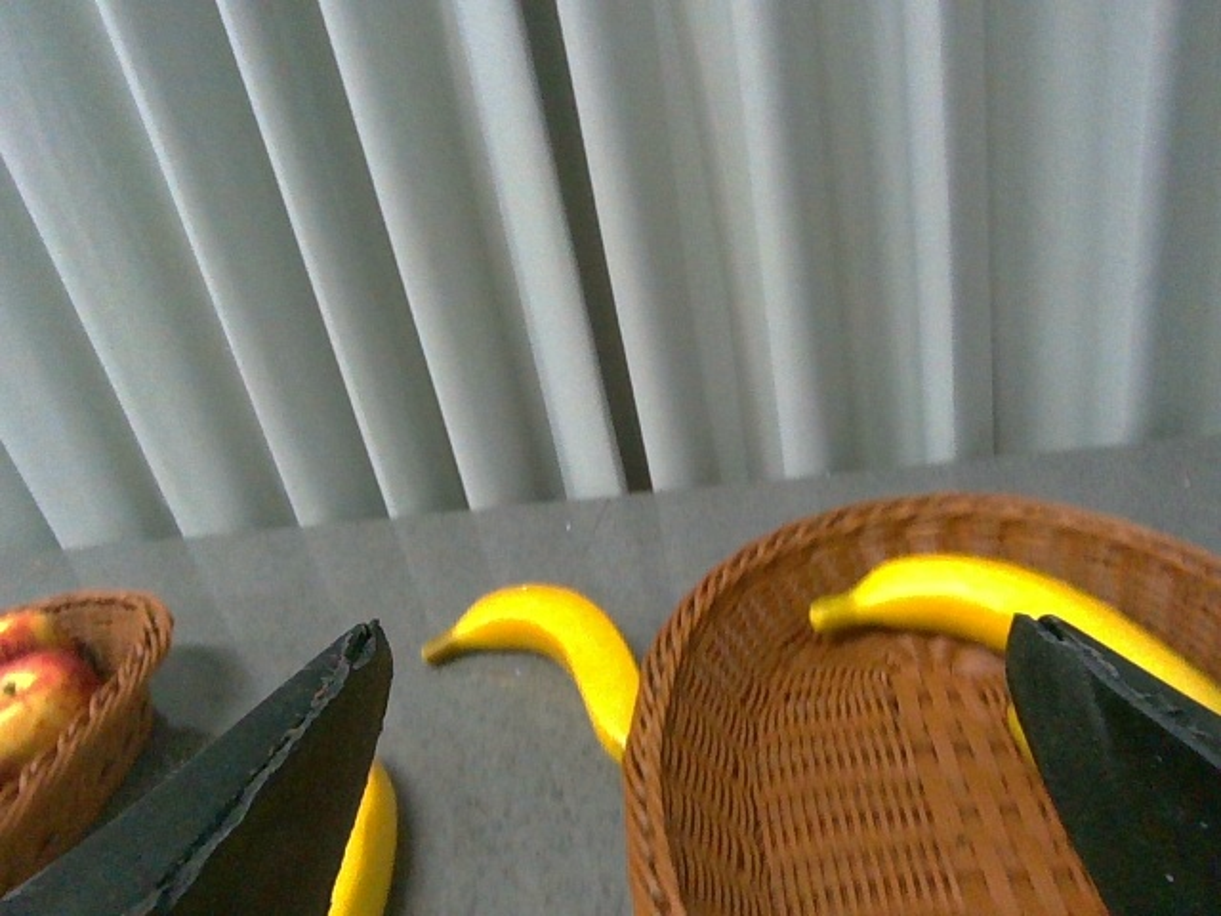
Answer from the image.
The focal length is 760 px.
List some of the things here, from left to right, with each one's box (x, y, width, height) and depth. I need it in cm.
white curtain: [0, 0, 1221, 550]; 65.4 cm
brown wicker basket: [0, 592, 172, 303]; 36.8 cm
red apple: [0, 649, 101, 133]; 40.4 cm
red apple: [0, 611, 72, 53]; 46.6 cm
yellow banana: [328, 760, 69, 156]; 30.0 cm
yellow banana: [422, 584, 217, 177]; 43.3 cm
brown wicker basket: [624, 494, 597, 422]; 33.8 cm
yellow banana: [809, 553, 412, 161]; 37.5 cm

